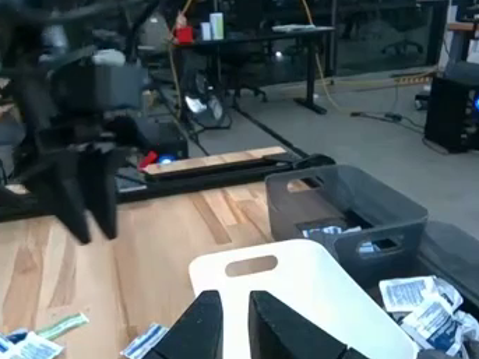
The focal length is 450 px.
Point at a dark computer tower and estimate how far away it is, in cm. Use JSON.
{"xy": [462, 98], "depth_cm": 292.9}
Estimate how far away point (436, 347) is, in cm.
36.9
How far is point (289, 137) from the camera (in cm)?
364.6
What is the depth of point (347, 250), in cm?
47.1
